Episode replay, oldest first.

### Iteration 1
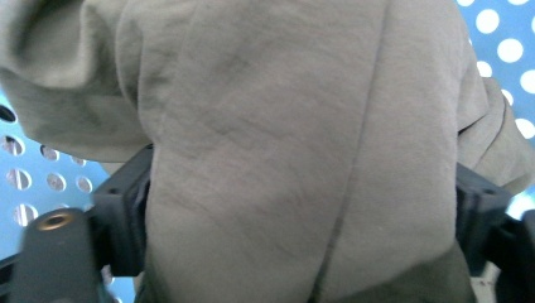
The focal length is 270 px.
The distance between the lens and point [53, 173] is 4.6 in.

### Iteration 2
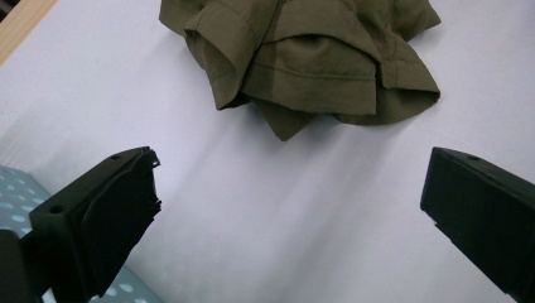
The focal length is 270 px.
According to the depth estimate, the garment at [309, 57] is 5.3 in from the camera.
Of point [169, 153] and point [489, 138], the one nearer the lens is point [489, 138].
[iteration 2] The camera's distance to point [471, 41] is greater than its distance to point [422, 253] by 1.3 in.
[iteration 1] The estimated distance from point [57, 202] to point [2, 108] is 1.7 in.
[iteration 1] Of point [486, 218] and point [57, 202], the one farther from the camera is point [57, 202].
